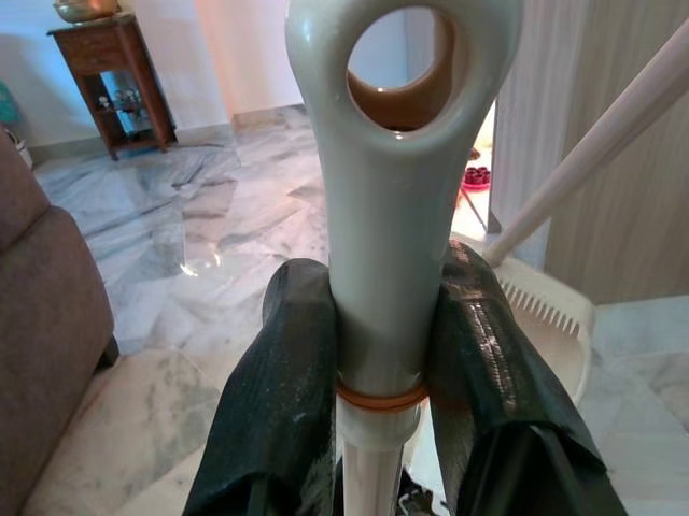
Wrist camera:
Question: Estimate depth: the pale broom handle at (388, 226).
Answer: 6.7 centimetres

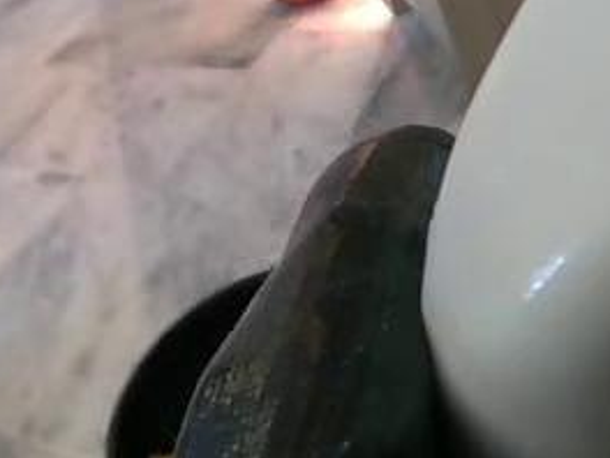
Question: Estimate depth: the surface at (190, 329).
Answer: 87.9 centimetres

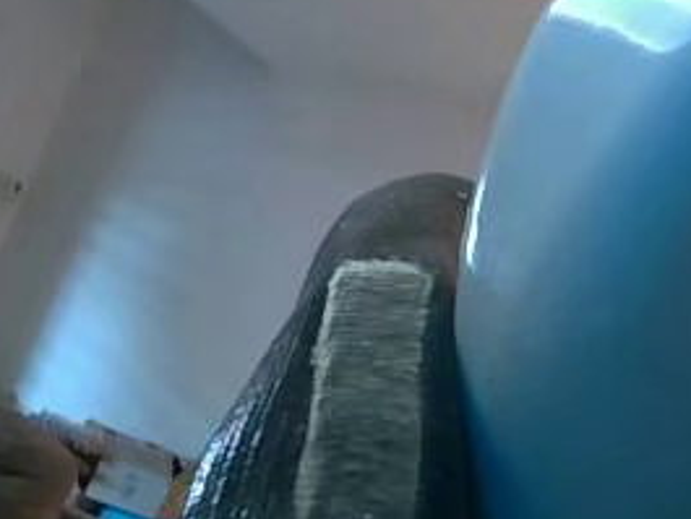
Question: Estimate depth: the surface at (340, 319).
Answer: 6.8 centimetres

